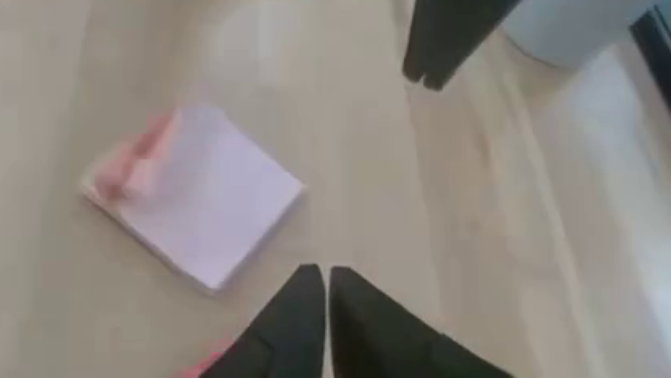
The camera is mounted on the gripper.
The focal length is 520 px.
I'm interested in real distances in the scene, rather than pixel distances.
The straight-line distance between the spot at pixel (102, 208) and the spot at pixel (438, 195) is 178 millimeters.
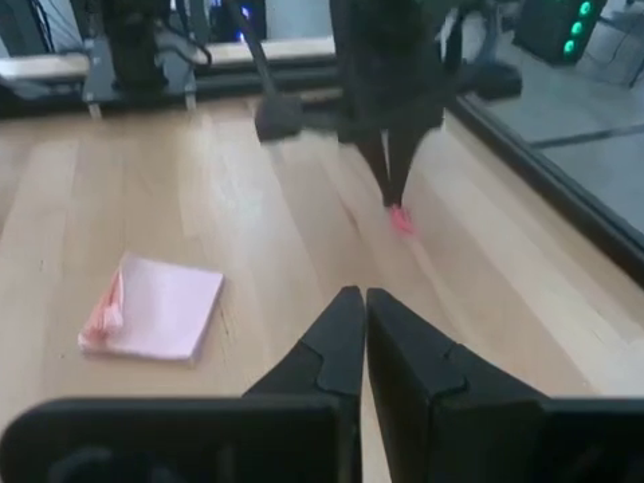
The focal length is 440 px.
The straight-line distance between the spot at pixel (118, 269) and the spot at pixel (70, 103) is 304 millimeters.
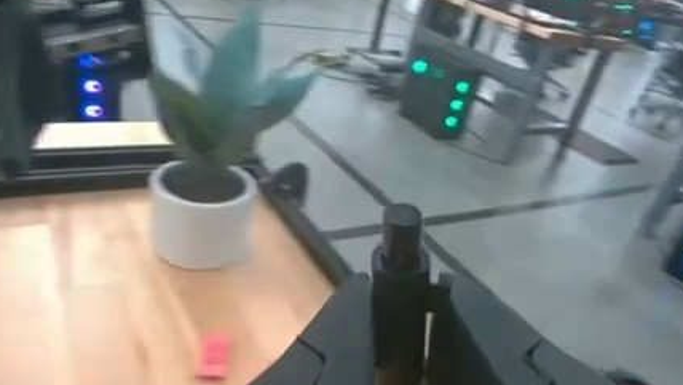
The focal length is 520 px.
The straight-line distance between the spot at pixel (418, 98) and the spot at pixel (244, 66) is 3272 millimeters.
